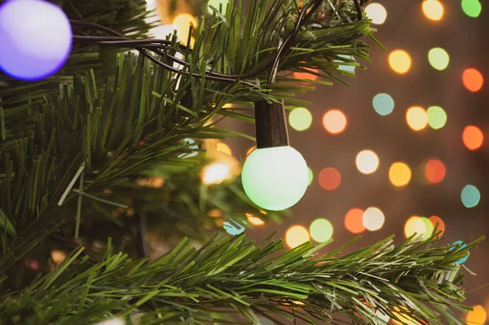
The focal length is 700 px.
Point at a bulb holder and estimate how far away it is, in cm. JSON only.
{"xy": [270, 125], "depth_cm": 24.0}
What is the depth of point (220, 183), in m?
0.306
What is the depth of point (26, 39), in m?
0.193
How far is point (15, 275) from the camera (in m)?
0.273
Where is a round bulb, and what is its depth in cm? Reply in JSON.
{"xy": [275, 177], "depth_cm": 23.2}
